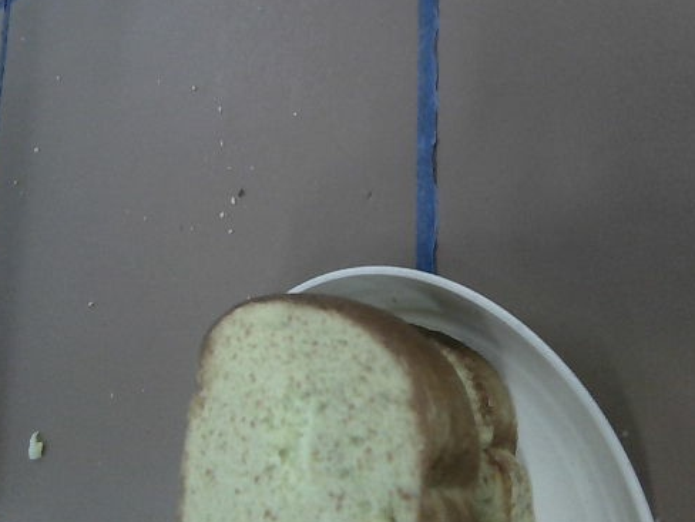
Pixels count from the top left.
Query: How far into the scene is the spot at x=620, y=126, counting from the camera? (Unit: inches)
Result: roughly 8.5 inches
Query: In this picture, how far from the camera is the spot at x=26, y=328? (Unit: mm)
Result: roughly 465 millimetres
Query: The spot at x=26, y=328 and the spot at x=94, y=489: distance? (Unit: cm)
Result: roughly 13.5 centimetres
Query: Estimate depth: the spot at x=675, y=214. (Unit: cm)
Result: roughly 20.4 centimetres
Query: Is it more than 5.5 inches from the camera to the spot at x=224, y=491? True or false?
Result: true
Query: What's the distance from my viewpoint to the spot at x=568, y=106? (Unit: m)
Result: roughly 0.229 metres
